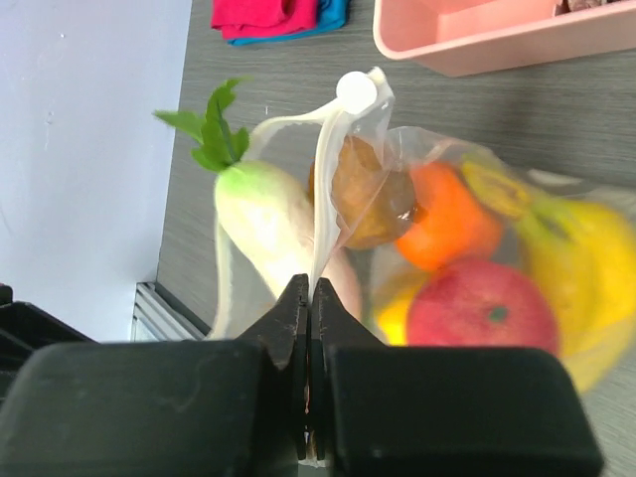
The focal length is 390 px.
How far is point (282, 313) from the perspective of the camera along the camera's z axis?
10.2 centimetres

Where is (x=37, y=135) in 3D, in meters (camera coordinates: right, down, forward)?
(-0.431, -0.156, 0.587)

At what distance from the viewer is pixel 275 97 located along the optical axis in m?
0.49

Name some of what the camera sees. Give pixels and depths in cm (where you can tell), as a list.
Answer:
- pale zipper (323,199)
- red apple (482,313): 20.0 cm

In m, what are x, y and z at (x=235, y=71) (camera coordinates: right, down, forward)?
(-0.119, -0.234, 0.544)

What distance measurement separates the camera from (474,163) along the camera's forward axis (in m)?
0.29

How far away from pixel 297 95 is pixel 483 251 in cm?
31.6

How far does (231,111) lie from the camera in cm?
55.1

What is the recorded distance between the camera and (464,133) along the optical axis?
0.32 meters

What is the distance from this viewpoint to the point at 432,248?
8.82 inches

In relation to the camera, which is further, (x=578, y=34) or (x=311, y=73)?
(x=311, y=73)

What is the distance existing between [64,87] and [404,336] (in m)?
0.65

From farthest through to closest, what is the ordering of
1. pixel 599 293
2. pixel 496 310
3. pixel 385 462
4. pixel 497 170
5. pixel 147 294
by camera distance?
pixel 147 294 → pixel 497 170 → pixel 599 293 → pixel 496 310 → pixel 385 462

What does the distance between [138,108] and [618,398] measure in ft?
2.42

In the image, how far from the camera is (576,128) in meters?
0.27

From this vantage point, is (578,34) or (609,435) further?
(609,435)

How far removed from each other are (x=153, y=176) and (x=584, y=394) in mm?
714

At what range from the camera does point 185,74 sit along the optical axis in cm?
64.2
